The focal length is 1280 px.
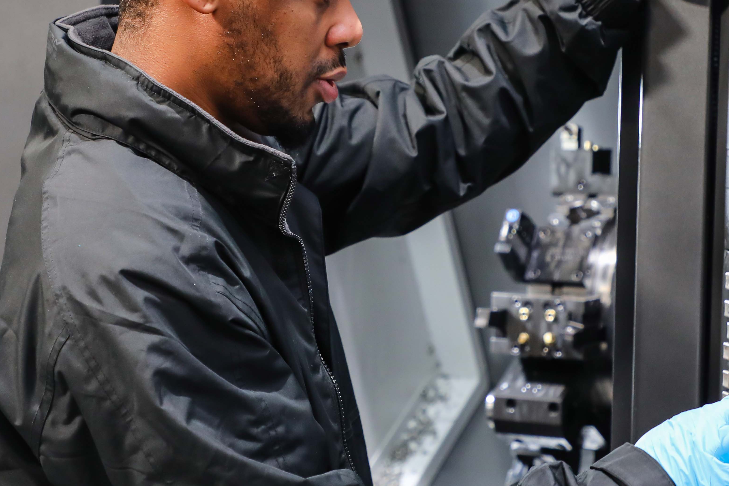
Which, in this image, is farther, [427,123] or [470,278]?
[470,278]

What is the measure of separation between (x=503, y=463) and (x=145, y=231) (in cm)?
239

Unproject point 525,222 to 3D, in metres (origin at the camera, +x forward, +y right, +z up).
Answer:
(2.55, 0.32, 0.04)

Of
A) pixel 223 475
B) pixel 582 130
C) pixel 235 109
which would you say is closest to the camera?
pixel 223 475

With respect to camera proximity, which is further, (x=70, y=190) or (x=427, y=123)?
(x=427, y=123)

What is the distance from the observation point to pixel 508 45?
5.42 feet

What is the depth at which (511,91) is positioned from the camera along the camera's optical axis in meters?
1.66

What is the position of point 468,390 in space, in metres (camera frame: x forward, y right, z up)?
(3.46, 0.28, -0.40)

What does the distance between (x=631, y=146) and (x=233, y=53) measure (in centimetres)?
57

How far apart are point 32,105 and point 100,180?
754 mm

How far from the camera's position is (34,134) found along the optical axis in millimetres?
1369

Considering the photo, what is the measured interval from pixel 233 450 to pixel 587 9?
763mm

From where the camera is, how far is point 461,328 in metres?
3.48

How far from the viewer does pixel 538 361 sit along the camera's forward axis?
7.99 feet

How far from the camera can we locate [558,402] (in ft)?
7.88

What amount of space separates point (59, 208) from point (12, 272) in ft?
0.30

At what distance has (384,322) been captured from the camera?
3.31 meters

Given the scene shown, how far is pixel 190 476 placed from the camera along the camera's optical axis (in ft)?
3.65

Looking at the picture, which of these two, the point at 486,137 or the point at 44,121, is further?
the point at 486,137

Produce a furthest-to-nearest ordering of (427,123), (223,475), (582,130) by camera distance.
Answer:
(582,130) → (427,123) → (223,475)

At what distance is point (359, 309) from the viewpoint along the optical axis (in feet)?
10.3

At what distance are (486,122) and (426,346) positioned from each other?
1.87m

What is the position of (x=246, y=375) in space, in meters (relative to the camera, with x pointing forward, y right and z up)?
(1.20, -0.11, -0.12)
